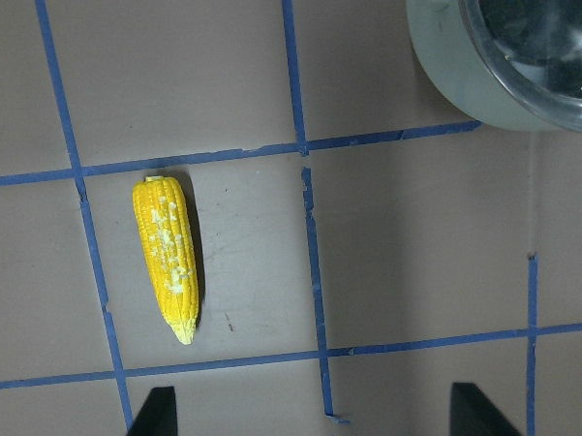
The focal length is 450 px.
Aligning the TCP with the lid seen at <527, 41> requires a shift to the right.
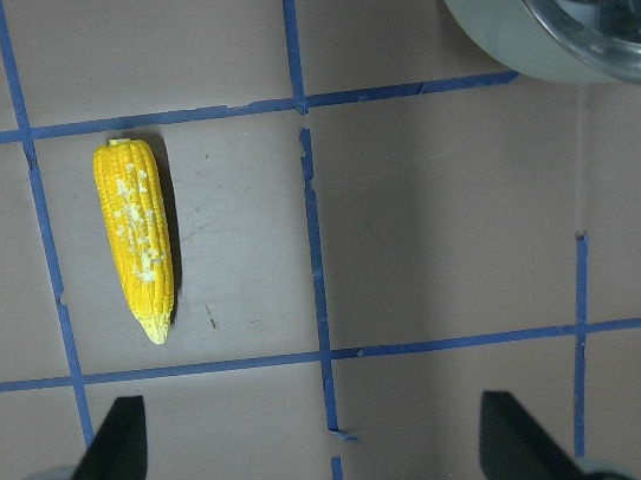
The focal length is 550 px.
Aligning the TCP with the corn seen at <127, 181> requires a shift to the left.
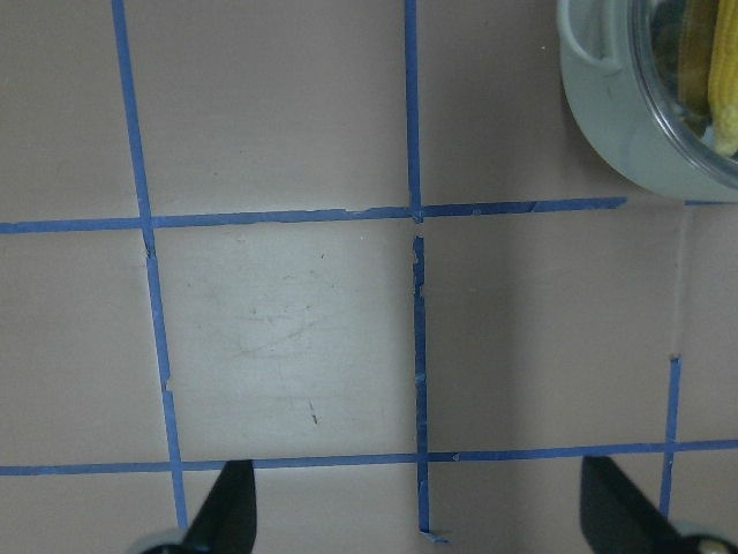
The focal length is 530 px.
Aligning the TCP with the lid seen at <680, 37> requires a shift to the right.
